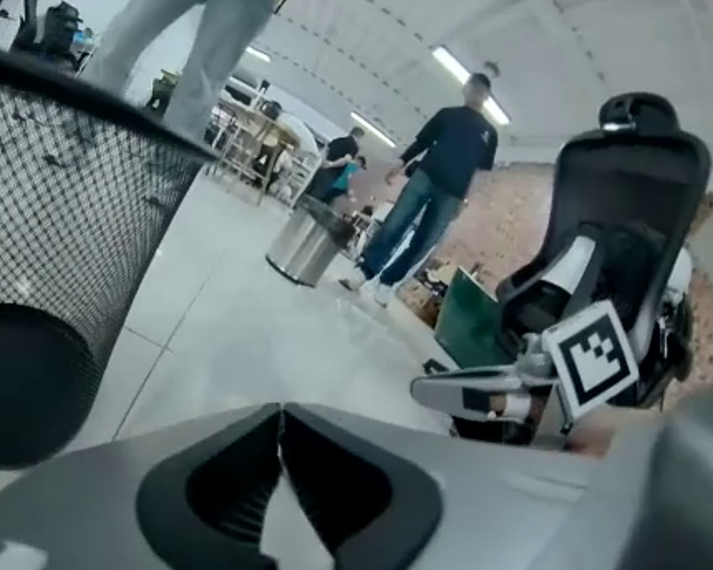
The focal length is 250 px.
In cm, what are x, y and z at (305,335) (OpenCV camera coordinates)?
(-12.7, 13.2, 63.1)

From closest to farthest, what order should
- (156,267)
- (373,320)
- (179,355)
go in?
(179,355) → (156,267) → (373,320)

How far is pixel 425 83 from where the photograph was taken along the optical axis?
3.33 m

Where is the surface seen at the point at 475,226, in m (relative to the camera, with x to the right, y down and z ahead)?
(1.572, -0.755, 3.275)

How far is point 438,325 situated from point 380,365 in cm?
159.5

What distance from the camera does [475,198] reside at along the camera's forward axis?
134.95 inches

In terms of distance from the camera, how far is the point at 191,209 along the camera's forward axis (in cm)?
87.9

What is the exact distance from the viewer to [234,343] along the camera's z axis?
1.328 ft

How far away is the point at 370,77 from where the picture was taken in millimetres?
3752

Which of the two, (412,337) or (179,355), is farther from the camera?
(412,337)

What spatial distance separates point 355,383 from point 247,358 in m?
0.29

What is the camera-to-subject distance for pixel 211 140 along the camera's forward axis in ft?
12.27

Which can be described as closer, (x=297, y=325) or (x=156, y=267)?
(x=156, y=267)

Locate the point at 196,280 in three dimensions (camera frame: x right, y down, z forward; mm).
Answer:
(-354, -10, 482)

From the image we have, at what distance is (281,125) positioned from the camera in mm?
1816

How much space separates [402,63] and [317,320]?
4.20m

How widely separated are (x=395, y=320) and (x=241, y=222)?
1.15m

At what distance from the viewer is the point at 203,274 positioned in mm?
525

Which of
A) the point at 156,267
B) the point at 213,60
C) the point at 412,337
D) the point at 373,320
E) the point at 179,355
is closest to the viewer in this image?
the point at 179,355

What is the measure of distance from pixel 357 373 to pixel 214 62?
1036 mm

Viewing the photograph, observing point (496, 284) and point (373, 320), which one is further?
point (496, 284)

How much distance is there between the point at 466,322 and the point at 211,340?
6.935ft

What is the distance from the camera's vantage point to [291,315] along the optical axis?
2.211ft
